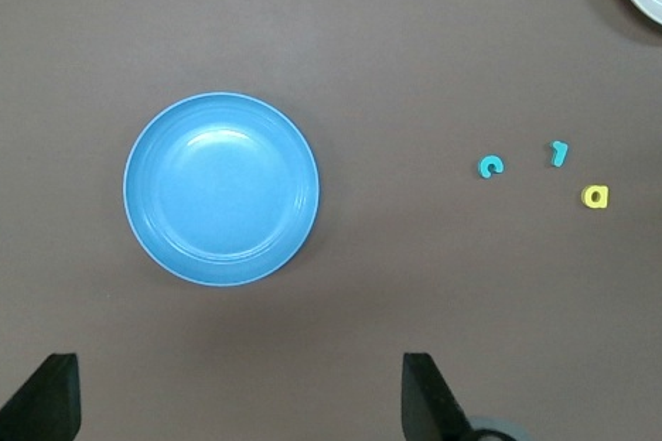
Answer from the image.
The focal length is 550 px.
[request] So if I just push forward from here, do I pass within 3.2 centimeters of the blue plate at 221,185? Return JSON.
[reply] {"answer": false}
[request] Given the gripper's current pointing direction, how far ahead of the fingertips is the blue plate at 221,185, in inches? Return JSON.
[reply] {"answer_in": 16.2}
